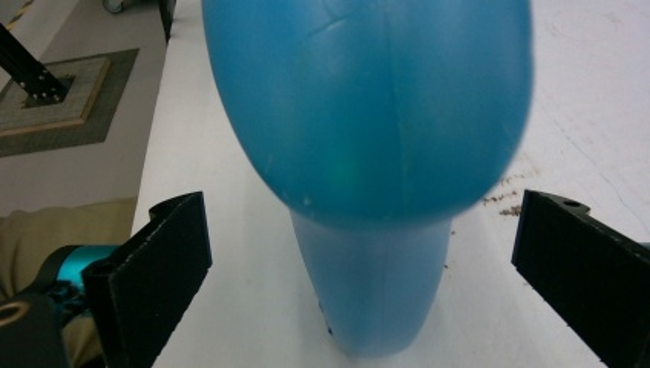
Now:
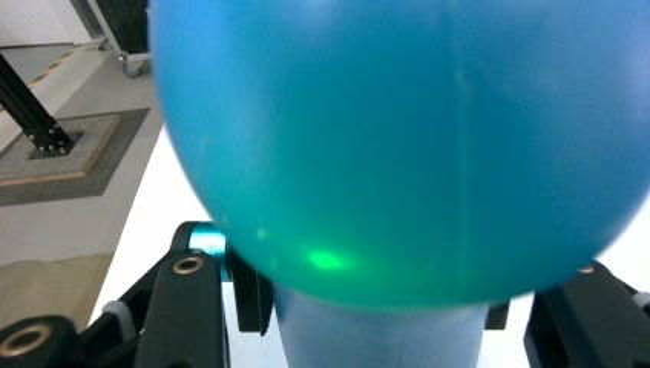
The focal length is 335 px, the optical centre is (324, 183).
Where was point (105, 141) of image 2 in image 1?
[98, 86]
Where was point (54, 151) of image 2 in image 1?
[48, 98]
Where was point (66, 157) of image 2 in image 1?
[62, 104]
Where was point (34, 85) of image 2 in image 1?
[12, 26]
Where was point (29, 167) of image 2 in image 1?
[27, 116]
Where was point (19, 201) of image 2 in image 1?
[24, 151]
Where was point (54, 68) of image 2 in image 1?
[29, 5]
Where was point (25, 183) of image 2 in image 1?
[26, 132]
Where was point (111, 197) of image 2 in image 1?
[113, 143]
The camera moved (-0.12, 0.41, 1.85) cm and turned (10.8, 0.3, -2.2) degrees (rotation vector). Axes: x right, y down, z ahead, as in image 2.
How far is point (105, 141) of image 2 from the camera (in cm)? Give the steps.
Same point in image 1: (98, 86)
Lens distortion: small
With the camera's turn undone = (98, 86) rotated by (-10.8, -0.3, 2.2) degrees = (107, 143)
Parallax in x = 107 − 105 = 2 px, too small to triangulate
Depth by eye ≈ 158.0 cm
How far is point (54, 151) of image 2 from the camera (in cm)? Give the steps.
Same point in image 1: (48, 98)
Lens distortion: small
With the camera's turn undone = (48, 98) rotated by (-10.8, -0.3, 2.2) degrees = (56, 152)
Parallax in x = 56 − 54 = 2 px, too small to triangulate
Depth by eye ≈ 152.3 cm
